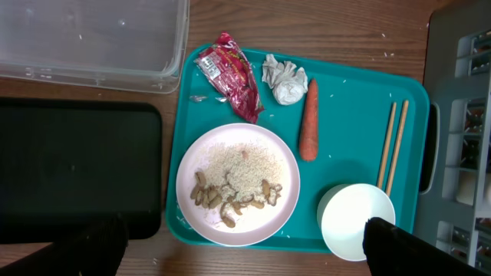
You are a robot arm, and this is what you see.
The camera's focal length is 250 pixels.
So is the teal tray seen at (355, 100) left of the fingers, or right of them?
right
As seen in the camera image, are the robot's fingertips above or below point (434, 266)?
above
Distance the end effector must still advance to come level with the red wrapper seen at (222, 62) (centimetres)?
approximately 30.9 cm
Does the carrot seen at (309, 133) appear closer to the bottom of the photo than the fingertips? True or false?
false
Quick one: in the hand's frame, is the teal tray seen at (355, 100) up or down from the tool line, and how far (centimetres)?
down 5.3 cm
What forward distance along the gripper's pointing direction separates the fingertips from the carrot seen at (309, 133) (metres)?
approximately 0.277 m
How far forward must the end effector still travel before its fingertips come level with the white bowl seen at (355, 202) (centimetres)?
approximately 24.1 cm
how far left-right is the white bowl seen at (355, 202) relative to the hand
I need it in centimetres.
right 17.5 cm
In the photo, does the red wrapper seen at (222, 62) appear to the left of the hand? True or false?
true
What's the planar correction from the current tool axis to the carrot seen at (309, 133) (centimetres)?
right 9.7 cm and down 8.8 cm
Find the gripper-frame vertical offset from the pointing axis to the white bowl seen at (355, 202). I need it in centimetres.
down 19.5 cm
